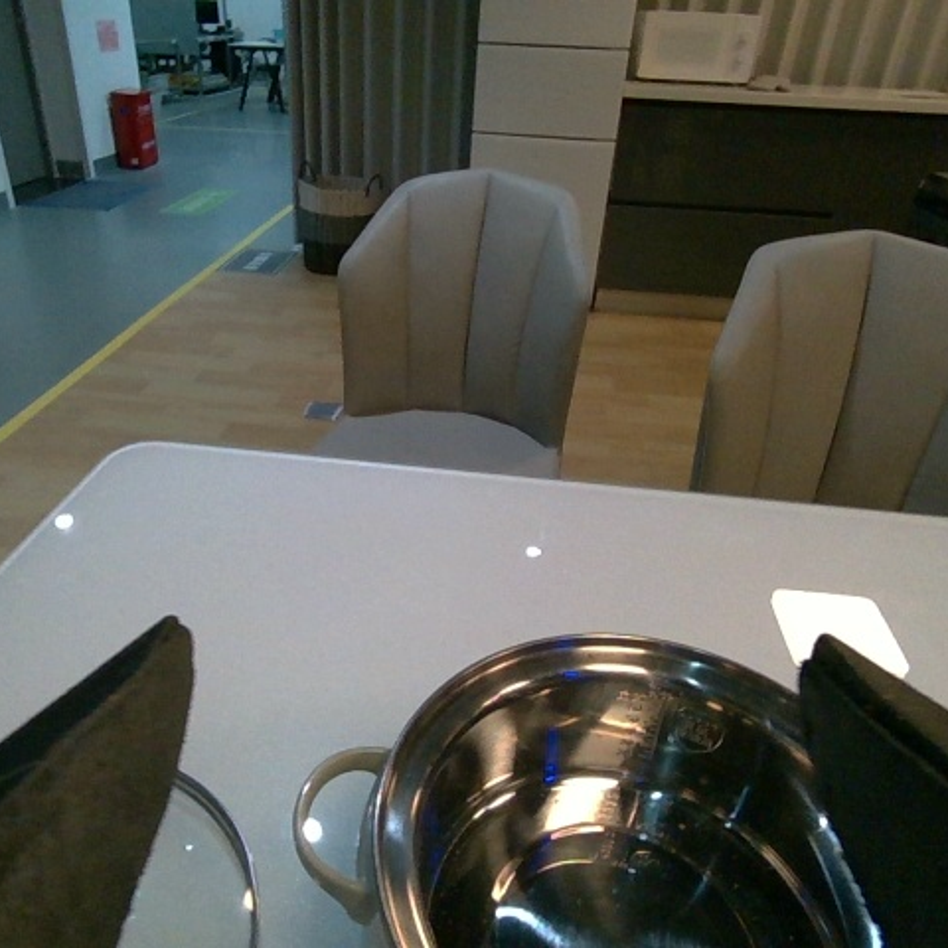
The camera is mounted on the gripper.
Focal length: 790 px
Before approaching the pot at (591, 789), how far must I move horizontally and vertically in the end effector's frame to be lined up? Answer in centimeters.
8.0 centimeters to the right and 27.4 centimeters down
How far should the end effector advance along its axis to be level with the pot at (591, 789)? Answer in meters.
0.200 meters
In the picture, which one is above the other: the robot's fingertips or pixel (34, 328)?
pixel (34, 328)
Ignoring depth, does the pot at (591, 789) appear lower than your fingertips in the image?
yes
